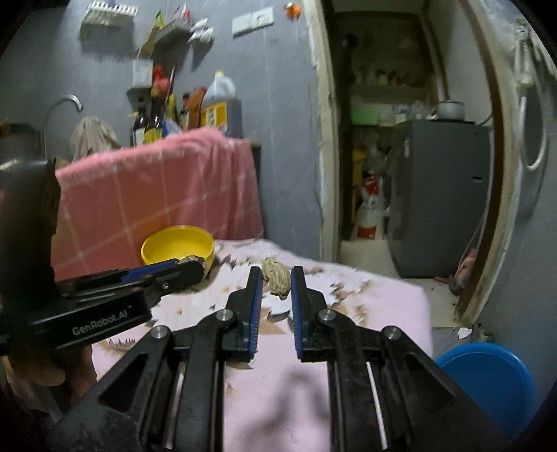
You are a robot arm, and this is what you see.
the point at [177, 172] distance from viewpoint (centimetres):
39.8
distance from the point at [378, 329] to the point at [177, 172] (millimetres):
439
